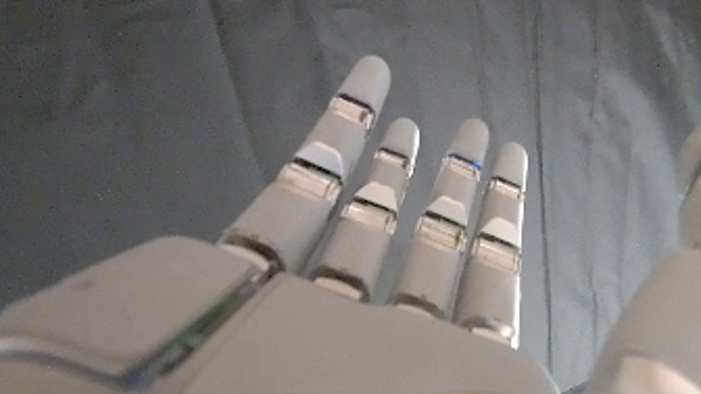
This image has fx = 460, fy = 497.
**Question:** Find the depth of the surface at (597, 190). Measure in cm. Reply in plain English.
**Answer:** It's roughly 69.3 centimetres from the lens.

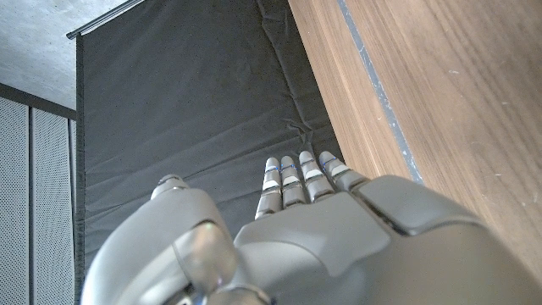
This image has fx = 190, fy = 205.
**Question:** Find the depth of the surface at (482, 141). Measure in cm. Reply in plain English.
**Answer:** It's roughly 15.1 centimetres from the lens.

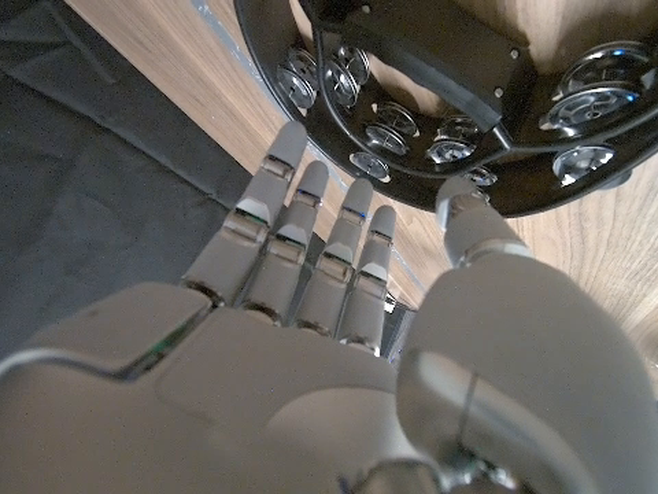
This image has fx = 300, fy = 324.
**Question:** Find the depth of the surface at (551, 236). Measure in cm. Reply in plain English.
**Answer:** It's roughly 28.9 centimetres from the lens.

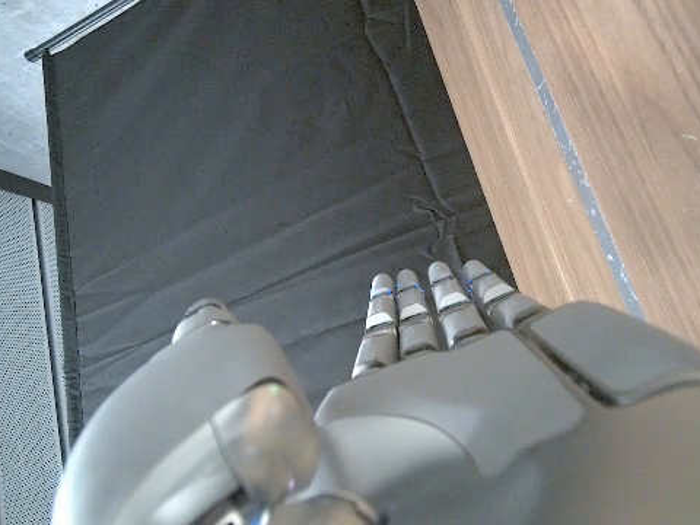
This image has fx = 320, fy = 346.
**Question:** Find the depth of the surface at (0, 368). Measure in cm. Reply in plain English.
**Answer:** It's roughly 116.2 centimetres from the lens.

